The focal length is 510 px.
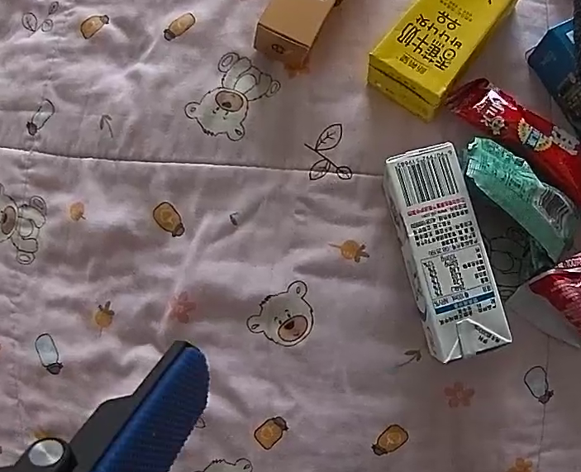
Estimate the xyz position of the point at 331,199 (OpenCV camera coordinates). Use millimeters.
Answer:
(25, -22, 304)

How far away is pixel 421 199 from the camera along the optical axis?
25.2 centimetres

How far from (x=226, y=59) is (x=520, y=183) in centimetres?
20.0

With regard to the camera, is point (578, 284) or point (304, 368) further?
point (304, 368)

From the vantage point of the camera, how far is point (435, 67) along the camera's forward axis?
27.2 cm

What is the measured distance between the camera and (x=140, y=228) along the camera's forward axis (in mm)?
311

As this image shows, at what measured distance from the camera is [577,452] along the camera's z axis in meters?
0.274

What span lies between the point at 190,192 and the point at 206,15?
0.122 meters

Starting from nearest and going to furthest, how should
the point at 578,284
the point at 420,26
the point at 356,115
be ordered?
the point at 578,284 < the point at 420,26 < the point at 356,115

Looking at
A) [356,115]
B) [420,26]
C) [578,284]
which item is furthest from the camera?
[356,115]

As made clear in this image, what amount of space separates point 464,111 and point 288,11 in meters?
0.123

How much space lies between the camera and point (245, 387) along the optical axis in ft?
0.970

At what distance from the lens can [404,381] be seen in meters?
0.290

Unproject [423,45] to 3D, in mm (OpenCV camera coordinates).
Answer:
(75, -111, 275)

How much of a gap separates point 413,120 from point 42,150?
0.252m

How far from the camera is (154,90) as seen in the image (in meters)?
0.318

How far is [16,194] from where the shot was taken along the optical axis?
0.319 meters

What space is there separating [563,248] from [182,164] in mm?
240

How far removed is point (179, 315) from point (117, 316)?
4.2cm

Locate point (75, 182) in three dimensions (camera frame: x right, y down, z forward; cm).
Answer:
(-14.5, -3.3, 31.7)

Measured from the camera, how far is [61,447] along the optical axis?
8.5 cm

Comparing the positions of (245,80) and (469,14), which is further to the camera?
(245,80)

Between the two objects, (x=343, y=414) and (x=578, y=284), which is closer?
(x=578, y=284)
